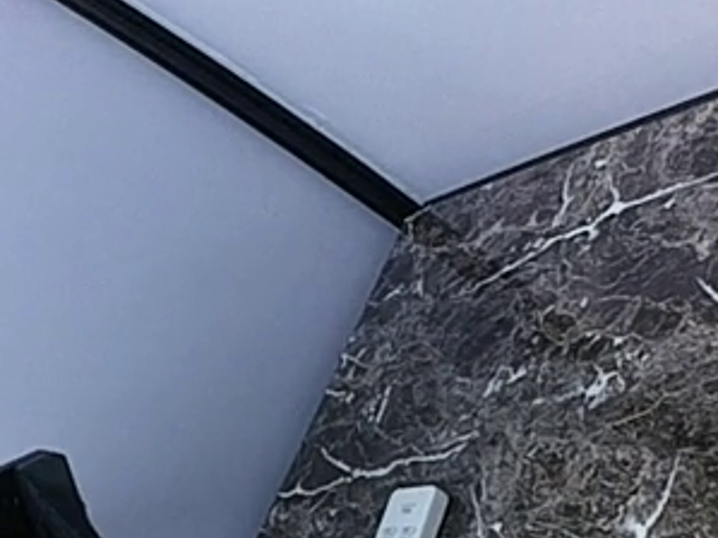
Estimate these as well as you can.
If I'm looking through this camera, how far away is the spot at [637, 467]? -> 44.5 cm
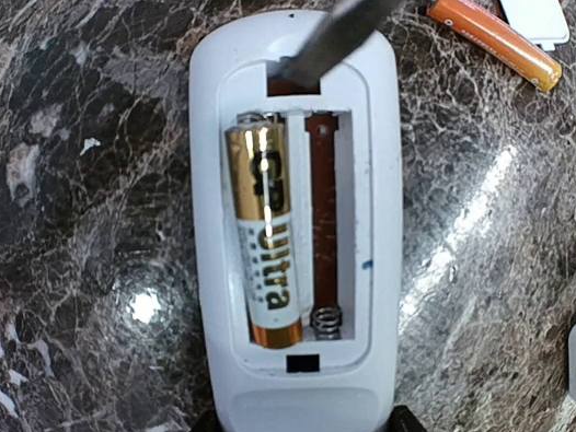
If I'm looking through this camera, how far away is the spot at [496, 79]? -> 9.1 cm
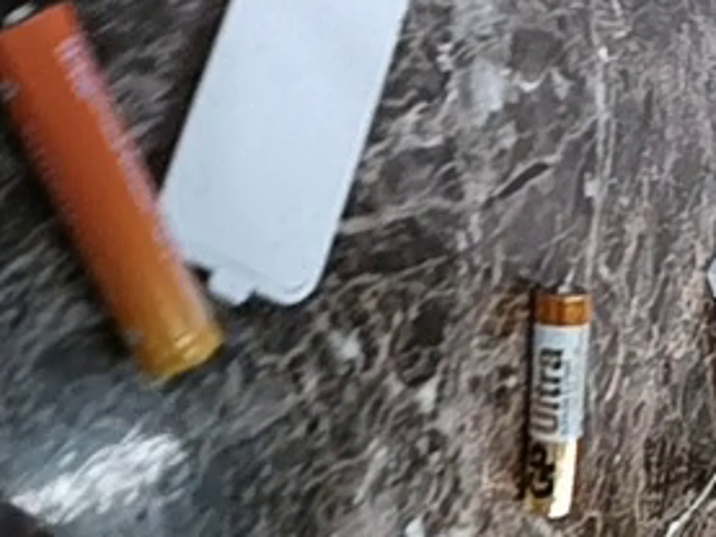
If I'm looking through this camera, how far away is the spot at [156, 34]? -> 10.2 cm
